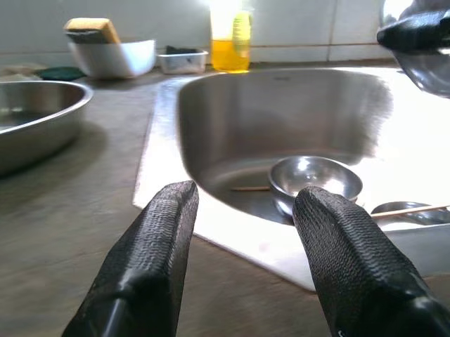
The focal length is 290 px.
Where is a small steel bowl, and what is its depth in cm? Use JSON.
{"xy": [316, 179], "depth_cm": 48.3}
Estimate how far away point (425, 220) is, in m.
0.418
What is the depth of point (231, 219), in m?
0.138
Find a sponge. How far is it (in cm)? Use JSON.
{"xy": [93, 30], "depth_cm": 39.9}
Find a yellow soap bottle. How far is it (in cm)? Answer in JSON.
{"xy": [230, 38], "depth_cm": 48.5}
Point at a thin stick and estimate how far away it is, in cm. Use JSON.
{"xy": [405, 211], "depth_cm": 42.5}
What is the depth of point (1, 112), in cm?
27.8
